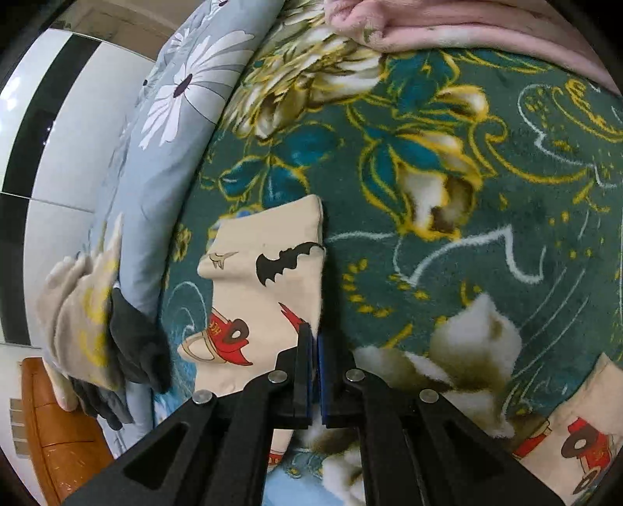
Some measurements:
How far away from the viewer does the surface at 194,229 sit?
8.7 inches
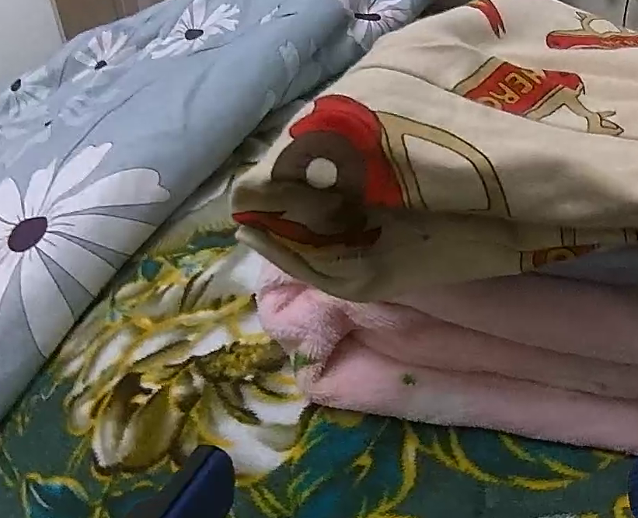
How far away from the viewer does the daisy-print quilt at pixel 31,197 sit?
13.5 inches
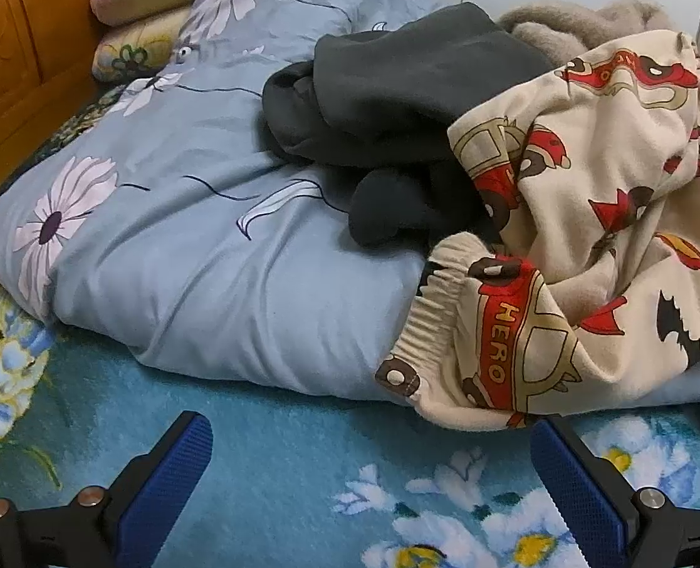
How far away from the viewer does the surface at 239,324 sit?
8.1 inches
